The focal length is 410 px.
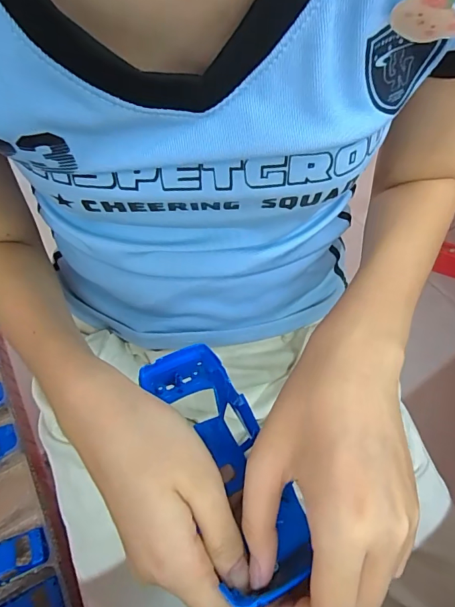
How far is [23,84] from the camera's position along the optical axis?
0.168 metres

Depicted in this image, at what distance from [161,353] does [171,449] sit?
0.570 feet

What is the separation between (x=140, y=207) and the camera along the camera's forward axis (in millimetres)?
241

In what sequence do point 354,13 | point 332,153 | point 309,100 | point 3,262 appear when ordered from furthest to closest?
point 3,262
point 332,153
point 309,100
point 354,13

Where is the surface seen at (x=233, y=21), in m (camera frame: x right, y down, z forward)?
(0.003, -0.121, 0.178)

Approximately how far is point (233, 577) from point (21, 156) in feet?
0.723

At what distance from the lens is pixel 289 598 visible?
17.4cm

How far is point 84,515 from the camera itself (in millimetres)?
354

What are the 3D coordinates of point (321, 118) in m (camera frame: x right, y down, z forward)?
(0.046, -0.090, 0.201)

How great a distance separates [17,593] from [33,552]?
4.5 cm

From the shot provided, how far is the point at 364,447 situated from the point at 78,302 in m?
0.272

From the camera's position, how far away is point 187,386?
258 millimetres

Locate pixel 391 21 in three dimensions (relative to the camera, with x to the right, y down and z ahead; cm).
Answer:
(7.1, -12.1, 18.0)

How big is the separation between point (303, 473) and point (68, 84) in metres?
0.185

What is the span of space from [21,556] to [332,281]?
0.529 m

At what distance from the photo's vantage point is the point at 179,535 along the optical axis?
17.0 centimetres

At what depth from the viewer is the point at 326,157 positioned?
8.62 inches

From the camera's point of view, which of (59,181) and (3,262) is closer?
(59,181)

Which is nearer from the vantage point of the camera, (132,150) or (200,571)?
(200,571)

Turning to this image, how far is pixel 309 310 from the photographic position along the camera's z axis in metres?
0.370

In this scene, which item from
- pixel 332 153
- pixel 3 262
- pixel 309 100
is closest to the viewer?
pixel 309 100

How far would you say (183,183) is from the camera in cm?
22.4

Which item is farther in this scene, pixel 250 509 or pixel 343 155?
pixel 343 155
